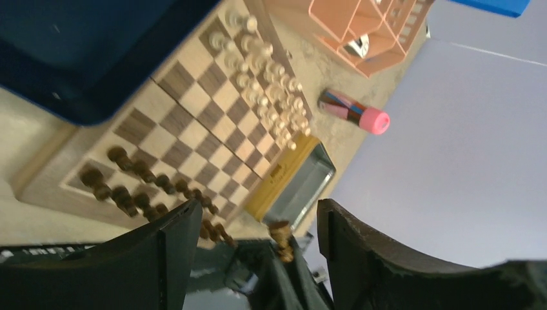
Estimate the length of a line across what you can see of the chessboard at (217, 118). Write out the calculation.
Physical size: about 29.3 cm
Edge pixels: (92, 218), (288, 63)
Size in pixels = sqrt((288 - 92)^2 + (218 - 63)^2) = 250 px
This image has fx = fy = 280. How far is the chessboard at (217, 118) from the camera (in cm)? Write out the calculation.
Distance from the camera = focal length * physical size / size in pixels = 280 * 29.3 / 250 = 32.8 cm
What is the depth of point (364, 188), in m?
0.848
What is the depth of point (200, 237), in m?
0.422
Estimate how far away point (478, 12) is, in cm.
65.6
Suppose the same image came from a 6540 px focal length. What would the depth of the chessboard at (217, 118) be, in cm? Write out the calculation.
Distance from the camera = focal length * physical size / size in pixels = 6540 * 29.3 / 250 = 766.5 cm
